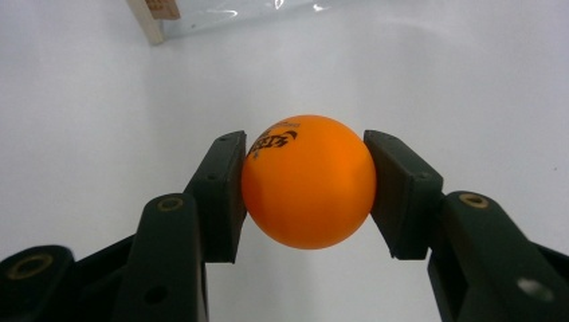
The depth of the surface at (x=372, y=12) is 0.22 meters.
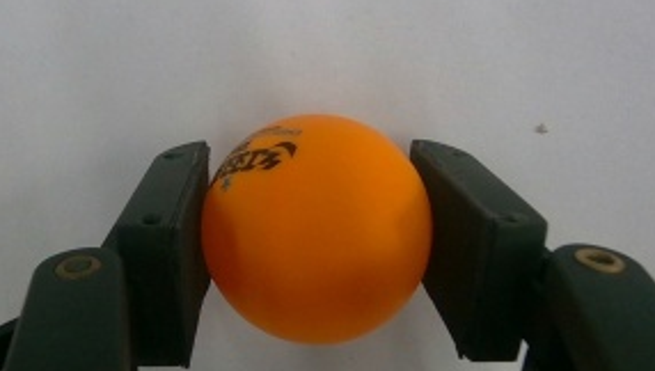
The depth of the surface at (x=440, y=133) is 0.11 meters.
